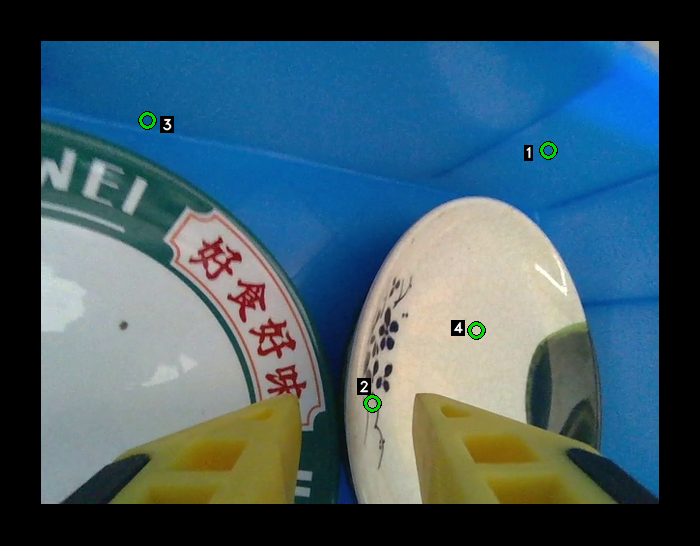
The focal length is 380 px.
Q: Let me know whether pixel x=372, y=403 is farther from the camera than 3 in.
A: Yes
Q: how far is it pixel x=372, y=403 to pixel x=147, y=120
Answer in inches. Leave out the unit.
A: 4.6
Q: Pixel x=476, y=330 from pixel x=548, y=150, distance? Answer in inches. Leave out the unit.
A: 3.1
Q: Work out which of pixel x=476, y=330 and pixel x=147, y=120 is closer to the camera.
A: pixel x=147, y=120
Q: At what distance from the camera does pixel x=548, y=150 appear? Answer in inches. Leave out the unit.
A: 6.0
